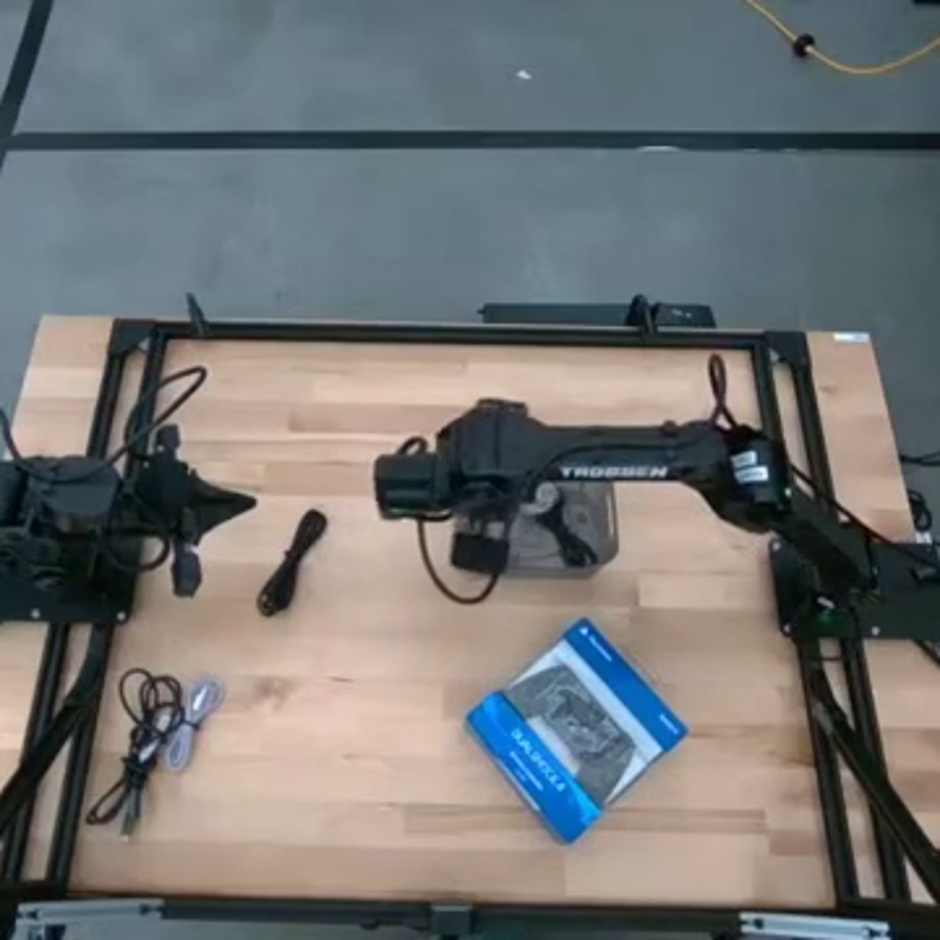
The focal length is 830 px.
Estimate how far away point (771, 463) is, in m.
0.738
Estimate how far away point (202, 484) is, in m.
0.885
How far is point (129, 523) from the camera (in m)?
0.829
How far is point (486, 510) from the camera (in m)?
0.768
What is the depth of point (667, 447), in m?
0.698
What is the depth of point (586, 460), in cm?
70.0
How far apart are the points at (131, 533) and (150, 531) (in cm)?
1.8
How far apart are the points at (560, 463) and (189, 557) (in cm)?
39.0
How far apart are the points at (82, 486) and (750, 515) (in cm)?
59.5
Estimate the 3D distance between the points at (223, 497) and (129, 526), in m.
0.106
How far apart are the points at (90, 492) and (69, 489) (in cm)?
1.8
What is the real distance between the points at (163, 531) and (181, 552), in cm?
3.9
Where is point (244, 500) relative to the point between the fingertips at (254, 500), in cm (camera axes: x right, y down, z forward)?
-0.9, 0.0, -1.3
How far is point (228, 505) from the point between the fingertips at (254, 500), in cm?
3.5
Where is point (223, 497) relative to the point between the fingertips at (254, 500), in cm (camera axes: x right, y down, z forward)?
-2.8, -0.4, -2.4
